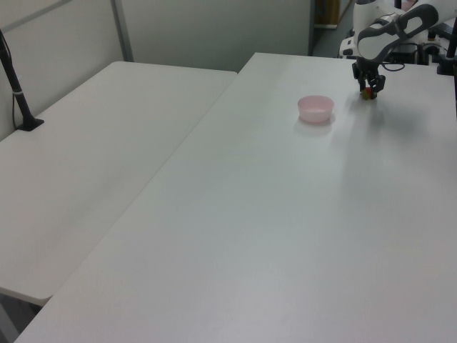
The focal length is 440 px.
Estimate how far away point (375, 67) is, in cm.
141.6
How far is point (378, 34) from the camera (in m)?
1.189
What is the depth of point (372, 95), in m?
1.496
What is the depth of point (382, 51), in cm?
121.2
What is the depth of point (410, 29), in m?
1.119
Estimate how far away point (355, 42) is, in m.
1.368
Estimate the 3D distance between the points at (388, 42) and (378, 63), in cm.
24.3
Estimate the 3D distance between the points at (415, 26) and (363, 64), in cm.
31.0
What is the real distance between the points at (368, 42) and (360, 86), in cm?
33.4
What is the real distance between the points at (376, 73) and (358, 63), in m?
0.069
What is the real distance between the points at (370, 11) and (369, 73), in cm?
23.5
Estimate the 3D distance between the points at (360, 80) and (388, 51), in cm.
30.7
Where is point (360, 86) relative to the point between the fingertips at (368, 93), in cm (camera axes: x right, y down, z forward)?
-2.7, -2.6, 0.3
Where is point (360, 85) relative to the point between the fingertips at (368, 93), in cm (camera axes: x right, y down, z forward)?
-3.0, -3.0, -0.1
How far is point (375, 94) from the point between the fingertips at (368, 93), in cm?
4.6
